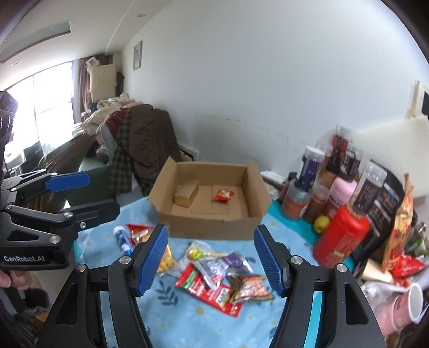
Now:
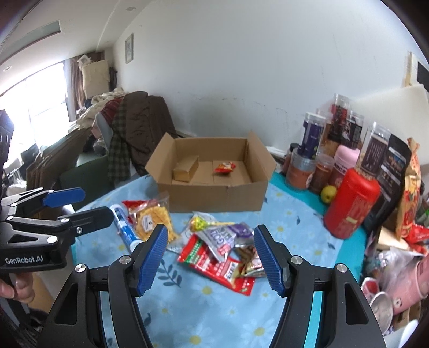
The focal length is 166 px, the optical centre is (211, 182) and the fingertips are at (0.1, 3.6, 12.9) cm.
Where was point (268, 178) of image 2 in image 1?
[263, 213]
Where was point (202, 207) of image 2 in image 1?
[200, 235]
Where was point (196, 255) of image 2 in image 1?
[192, 282]
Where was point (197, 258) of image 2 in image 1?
[193, 284]
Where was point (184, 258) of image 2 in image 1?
[181, 283]
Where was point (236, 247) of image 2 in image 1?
[228, 275]
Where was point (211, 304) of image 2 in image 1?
[202, 323]
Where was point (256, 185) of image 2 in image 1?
[251, 219]
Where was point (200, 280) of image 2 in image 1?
[194, 302]
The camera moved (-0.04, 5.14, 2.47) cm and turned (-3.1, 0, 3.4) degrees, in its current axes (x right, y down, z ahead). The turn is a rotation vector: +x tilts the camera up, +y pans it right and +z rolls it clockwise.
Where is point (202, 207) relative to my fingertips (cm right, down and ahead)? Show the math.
Match in image 1: (200, 235)
Lens distortion: too large to triangulate
Depth ≈ 35.9 cm
Right of the camera = (x - centre x) · depth / focal length = (202 - 211) · 35.9 / 166 = -1.9 cm
Down from the camera = (y - centre y) · depth / focal length = (207 - 182) · 35.9 / 166 = 5.4 cm
From the fingertips = (right, down, depth) - fingertips = (-1.9, 5.4, 35.9) - (0.1, 3.6, 12.9) = (-2.0, 1.8, 23.0) cm
If I closed now, would that point be between the fingertips? no
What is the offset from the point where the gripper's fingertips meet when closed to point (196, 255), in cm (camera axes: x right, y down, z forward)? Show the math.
Match in image 1: (192, 282)
Lens distortion: too large to triangulate
Depth ≈ 24.5 cm
Right of the camera ≈ -2.4 cm
Down from the camera ≈ 11.7 cm
From the fingertips = (right, down, depth) - fingertips = (-2.4, 11.7, 24.5) - (0.1, 3.6, 12.9) = (-2.5, 8.1, 11.6) cm
If I closed now, would that point be between the fingertips? no
